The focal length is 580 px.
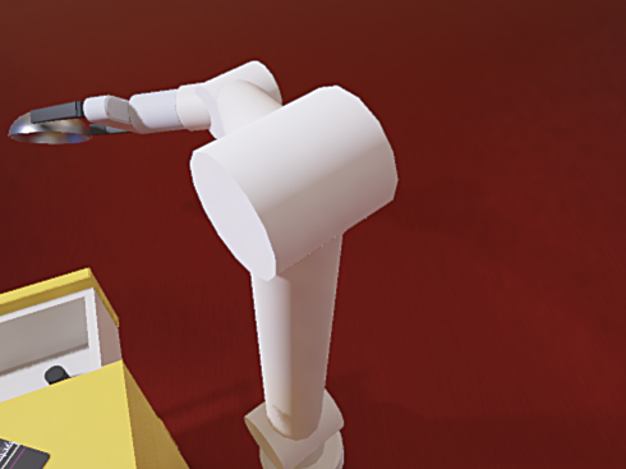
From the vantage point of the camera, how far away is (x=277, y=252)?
0.26m

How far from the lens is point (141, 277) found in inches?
35.88

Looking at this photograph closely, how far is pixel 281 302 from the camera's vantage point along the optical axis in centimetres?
34.7

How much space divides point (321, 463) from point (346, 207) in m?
0.44

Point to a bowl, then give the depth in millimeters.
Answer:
(49, 125), 760 millimeters

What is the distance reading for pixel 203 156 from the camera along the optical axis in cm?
27.0

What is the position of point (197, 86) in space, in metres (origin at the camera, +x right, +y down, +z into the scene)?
(-0.135, -0.173, 0.689)

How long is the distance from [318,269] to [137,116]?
0.49 m

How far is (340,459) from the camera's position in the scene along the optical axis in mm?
636

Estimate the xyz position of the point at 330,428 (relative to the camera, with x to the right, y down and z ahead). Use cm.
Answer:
(1.8, 20.2, 59.0)

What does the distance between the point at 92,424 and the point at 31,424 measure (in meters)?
0.04

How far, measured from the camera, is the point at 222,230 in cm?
30.7

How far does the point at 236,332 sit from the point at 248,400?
111 millimetres

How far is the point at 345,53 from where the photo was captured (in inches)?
53.92

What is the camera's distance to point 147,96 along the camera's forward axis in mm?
733
